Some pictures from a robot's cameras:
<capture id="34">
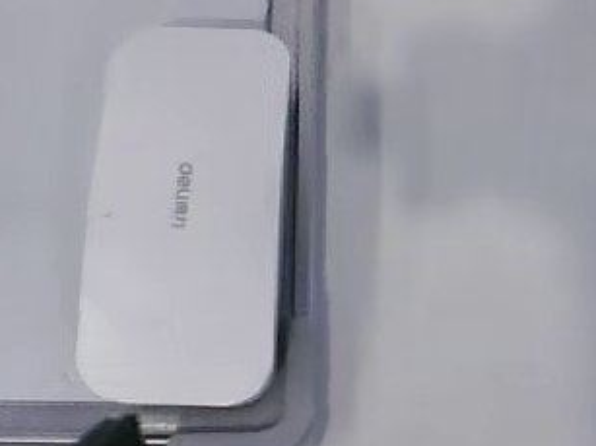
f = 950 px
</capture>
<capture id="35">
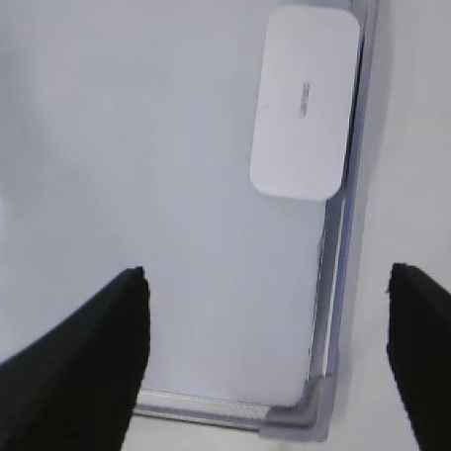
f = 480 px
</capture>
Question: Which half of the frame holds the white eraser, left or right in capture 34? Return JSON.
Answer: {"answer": "left"}

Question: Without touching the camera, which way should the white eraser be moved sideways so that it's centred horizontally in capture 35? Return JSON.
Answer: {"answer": "left"}

